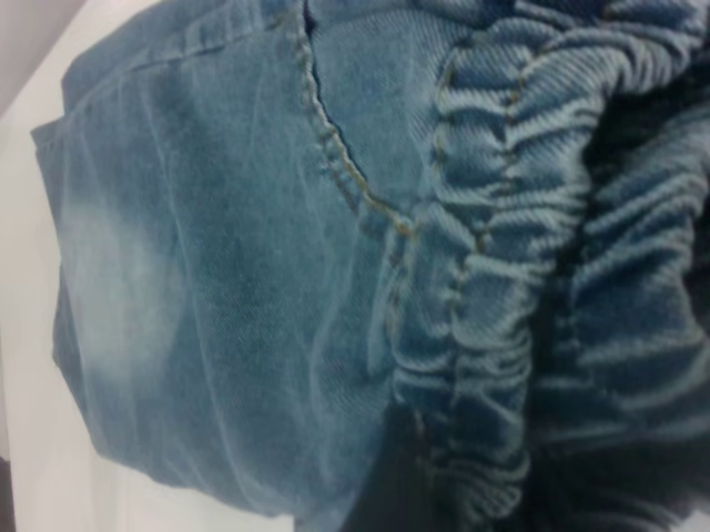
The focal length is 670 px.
Based on this photo, what's the distance between point (66, 418) and point (31, 185), in cm? 22.3
What's the depth to point (31, 185), in cm? 64.3
For this photo, is point (43, 228) or point (422, 471) closer to the camera? point (422, 471)
How far away does point (414, 431) sit from the point where this was shot, in cm? 11.0
What's the camera depth reading for point (66, 418), in cm? 58.1
What's the depth to point (43, 296), in cm? 62.8
Say how far point (43, 296) is from point (422, 471). I need it in cm. 60.6
I need to know if point (54, 451) is closer than 90 centimeters to the camera. yep
